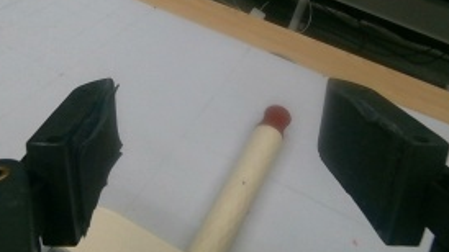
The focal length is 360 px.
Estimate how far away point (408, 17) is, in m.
1.421
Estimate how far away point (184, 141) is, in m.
0.270
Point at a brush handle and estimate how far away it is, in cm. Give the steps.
Pixel: (226, 215)
Endpoints: (229, 177), (257, 192)
Size in pixels = √((257 − 229)² + (192 − 177)²) = 32 px
True size ≈ 1.9 cm
Distance from the camera = focal length × true size / size in pixels = 360 × 1.9 / 32 = 21.4 cm
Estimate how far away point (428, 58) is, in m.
1.727
